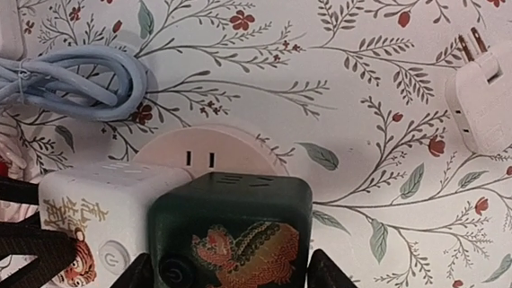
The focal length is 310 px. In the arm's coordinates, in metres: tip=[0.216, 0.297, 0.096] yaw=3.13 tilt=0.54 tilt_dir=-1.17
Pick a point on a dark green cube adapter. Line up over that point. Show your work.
Dark green cube adapter: pixel (229, 234)
Where the gripper would land: (229, 267)
Gap right in the picture ≈ 0.001 m
Gap up in the picture ≈ 0.013 m
Picture right, in the arm's axes = (cos(yaw), sin(yaw)) = (cos(3.13), sin(3.13)) = (-1.000, 0.012)
Picture up, in the arm's axes = (-sin(yaw), cos(yaw)) = (-0.012, -1.000)
Move = gap right * picture right + gap up * picture up = 0.001 * (-1.000, 0.012) + 0.013 * (-0.012, -1.000) = (-0.001, -0.013) m
New position = tip + move = (0.216, 0.297) + (-0.001, -0.013) = (0.215, 0.284) m
Distance to move = sqrt((-0.001)^2 + (-0.013)^2) = 0.013 m
Lined up to begin with (within 0.02 m)? 0.013 < 0.02, so yes
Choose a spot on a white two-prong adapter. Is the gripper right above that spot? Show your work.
White two-prong adapter: pixel (479, 89)
Where the gripper would land: (229, 267)
Gap right in the picture ≈ 0.133 m
Gap up in the picture ≈ 0.064 m
Picture right, in the arm's axes = (cos(yaw), sin(yaw)) = (cos(3.13), sin(3.13)) = (-1.000, 0.012)
Picture up, in the arm's axes = (-sin(yaw), cos(yaw)) = (-0.012, -1.000)
Move = gap right * picture right + gap up * picture up = 0.133 * (-1.000, 0.012) + 0.064 * (-0.012, -1.000) = (-0.134, -0.062) m
New position = tip + move = (0.216, 0.297) + (-0.134, -0.062) = (0.082, 0.235) m
Distance to move = sqrt((-0.134)^2 + (-0.062)^2) = 0.148 m
Lined up (within 0.02 m)? 0.148 >= 0.02, so no
